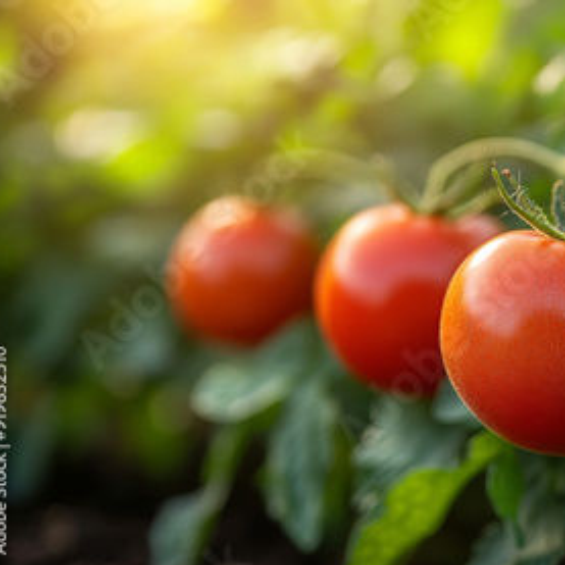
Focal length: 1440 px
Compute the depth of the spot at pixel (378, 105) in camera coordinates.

70.4 centimeters

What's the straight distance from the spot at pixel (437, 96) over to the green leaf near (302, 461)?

20.9 centimeters

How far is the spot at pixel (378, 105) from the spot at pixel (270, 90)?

5.3 centimeters

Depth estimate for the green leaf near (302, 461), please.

55.2 centimeters

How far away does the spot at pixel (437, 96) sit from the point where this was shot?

68.2 centimeters

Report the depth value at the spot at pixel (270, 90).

69.9 centimeters

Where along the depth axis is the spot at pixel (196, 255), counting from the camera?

63.2 centimeters

